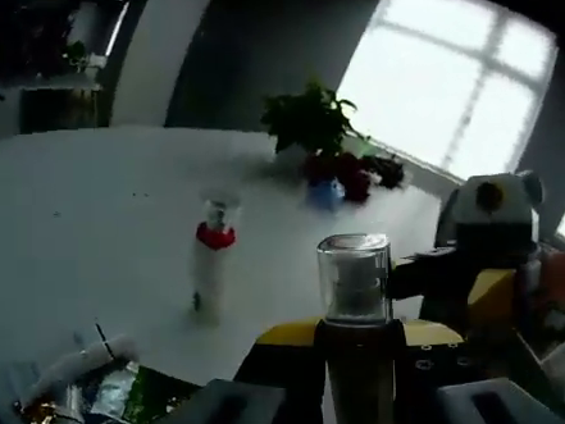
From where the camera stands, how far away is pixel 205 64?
2.830 meters

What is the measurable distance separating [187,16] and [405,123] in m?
2.348

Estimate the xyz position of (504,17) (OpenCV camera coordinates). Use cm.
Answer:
(171.7, -168.7, 123.9)

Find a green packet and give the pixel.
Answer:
[126,395]

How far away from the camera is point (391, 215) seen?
939 millimetres

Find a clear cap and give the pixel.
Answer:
[354,279]

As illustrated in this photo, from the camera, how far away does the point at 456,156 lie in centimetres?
182.1

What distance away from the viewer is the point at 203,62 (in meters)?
2.846

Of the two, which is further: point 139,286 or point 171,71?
point 171,71

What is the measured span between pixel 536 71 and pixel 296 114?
208.6 centimetres

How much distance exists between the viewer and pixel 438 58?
5.551ft

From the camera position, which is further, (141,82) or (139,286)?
(141,82)

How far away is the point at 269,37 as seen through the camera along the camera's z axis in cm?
238.0

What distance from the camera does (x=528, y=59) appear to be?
4.035 ft

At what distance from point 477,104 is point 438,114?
0.347 metres

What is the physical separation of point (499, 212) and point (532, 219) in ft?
0.102

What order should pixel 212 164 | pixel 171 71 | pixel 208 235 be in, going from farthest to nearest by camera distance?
pixel 171 71 → pixel 212 164 → pixel 208 235

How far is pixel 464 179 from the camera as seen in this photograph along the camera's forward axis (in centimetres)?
181.8

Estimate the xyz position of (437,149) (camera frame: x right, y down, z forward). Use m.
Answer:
(1.238, -0.518, 1.896)
